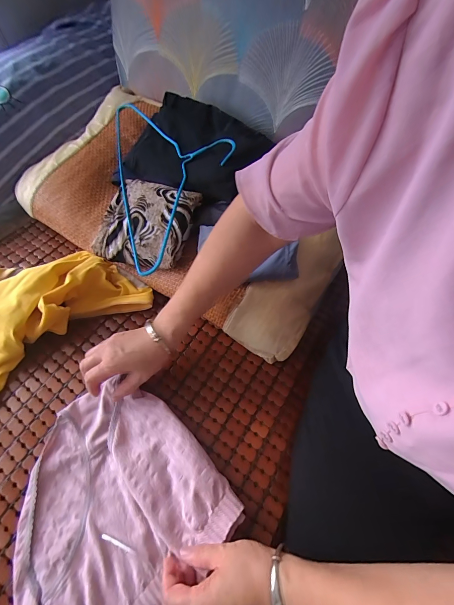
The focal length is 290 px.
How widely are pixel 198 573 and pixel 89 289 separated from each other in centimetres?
42.1

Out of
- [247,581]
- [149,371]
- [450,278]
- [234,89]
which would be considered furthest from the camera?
[234,89]

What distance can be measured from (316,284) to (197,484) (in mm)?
343

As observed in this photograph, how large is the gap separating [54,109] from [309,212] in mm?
622

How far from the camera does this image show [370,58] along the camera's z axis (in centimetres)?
17.5

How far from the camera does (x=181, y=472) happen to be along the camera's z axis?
0.37m

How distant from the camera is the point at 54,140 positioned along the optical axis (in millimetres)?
633

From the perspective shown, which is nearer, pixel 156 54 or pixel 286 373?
pixel 286 373

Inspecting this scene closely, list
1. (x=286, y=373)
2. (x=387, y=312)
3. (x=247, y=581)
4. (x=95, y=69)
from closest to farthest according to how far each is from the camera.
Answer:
(x=387, y=312) → (x=247, y=581) → (x=286, y=373) → (x=95, y=69)

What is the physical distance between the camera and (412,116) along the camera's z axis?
17.9 cm

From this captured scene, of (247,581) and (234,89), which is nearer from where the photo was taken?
(247,581)

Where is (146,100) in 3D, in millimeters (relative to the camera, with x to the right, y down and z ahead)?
(-178, -445, 647)

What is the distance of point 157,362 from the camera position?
39.1cm

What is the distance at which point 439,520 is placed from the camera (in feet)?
1.03

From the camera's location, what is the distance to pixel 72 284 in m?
0.48

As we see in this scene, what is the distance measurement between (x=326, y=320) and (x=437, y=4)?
418 mm

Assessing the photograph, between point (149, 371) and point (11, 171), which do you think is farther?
point (11, 171)

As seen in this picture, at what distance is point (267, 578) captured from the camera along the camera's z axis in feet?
0.89

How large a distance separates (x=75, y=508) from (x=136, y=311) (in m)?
0.29

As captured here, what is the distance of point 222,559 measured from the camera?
292 mm

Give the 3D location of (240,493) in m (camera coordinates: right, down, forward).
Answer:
(0.017, 0.245, 0.377)

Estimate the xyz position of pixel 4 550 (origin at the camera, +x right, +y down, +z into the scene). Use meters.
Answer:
(-0.266, 0.297, 0.350)

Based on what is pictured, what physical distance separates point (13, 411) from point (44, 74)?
66.9 centimetres
